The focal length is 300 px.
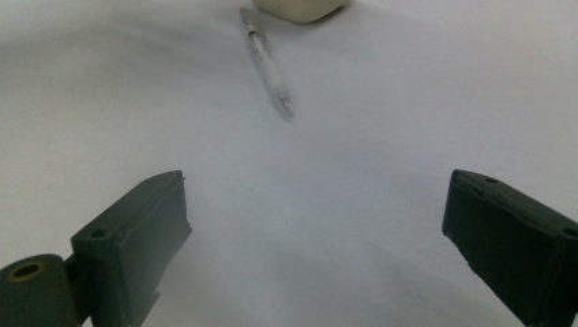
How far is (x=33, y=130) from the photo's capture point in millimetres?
185

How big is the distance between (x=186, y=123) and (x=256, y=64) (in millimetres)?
72

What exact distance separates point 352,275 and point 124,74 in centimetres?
21.1

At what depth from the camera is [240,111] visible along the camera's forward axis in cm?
18.7

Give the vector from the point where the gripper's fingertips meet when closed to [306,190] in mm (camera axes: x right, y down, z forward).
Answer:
(0, 7, 35)

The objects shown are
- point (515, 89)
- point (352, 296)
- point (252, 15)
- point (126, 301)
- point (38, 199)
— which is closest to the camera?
point (126, 301)

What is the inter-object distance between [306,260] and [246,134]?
0.270 feet

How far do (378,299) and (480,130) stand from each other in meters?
0.115

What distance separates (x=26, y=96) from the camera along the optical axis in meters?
0.209

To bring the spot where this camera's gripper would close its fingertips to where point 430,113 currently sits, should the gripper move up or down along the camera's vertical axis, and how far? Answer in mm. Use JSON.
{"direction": "up", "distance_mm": 36}

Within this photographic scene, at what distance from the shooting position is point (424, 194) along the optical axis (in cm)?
14.2

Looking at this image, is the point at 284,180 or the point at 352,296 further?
the point at 284,180

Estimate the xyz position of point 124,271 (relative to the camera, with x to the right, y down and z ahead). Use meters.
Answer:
(-0.034, 0.022, 0.060)

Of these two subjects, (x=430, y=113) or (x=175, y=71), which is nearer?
(x=430, y=113)

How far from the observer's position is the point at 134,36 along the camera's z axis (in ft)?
0.842

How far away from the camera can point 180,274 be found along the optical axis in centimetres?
12.4

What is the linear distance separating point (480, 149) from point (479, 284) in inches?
2.95

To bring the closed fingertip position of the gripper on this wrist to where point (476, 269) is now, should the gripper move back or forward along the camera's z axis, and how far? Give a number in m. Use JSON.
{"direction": "back", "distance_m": 0.030}

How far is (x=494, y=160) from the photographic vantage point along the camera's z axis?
0.153 meters

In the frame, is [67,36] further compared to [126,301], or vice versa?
[67,36]

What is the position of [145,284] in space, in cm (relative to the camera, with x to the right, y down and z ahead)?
(-3.3, 2.8, 6.8)

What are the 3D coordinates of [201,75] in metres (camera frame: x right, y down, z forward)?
(-0.063, -0.063, 0.213)

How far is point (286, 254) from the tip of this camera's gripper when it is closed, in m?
0.037

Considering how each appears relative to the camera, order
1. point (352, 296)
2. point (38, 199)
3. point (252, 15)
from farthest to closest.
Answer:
point (252, 15), point (38, 199), point (352, 296)

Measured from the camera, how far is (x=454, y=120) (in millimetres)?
172

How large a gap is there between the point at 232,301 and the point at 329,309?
0.124ft

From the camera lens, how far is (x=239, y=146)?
0.167 meters
